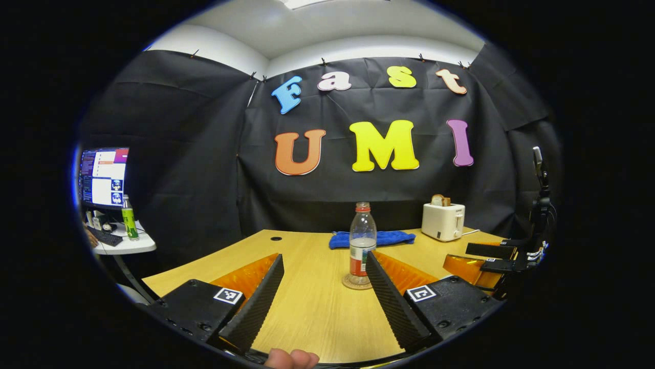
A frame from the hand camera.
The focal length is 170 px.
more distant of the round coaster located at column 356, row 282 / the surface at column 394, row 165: the surface at column 394, row 165
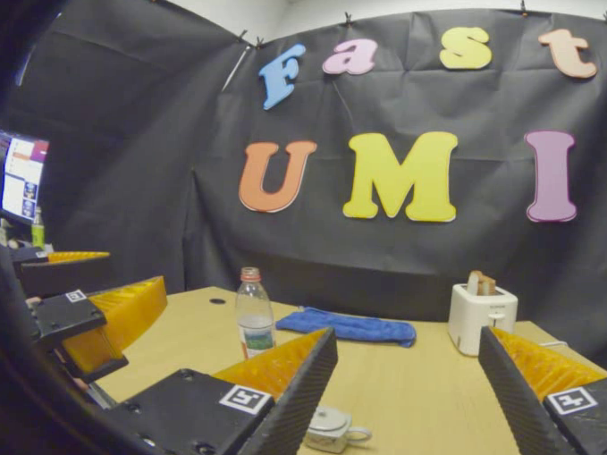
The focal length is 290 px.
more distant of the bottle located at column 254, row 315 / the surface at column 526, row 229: the surface at column 526, row 229
